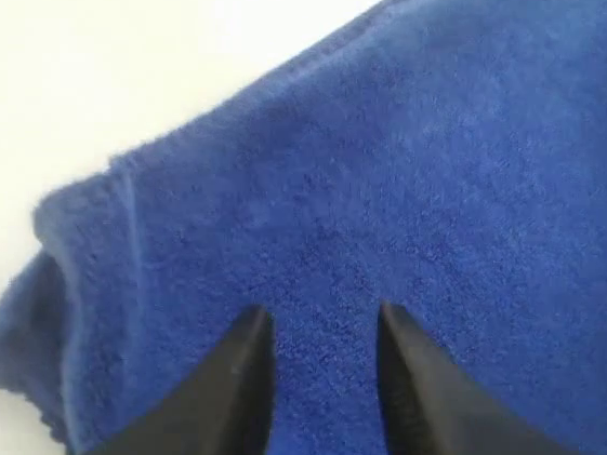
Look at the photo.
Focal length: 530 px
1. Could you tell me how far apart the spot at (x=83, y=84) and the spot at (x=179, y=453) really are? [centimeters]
Around 12cm, point to point.
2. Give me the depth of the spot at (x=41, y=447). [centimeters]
That's 14cm.
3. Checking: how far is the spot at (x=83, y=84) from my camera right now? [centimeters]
Approximately 16cm.
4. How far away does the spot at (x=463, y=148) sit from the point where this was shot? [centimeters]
Somewhere near 18cm.
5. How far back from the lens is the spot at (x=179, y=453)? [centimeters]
About 7cm from the camera.
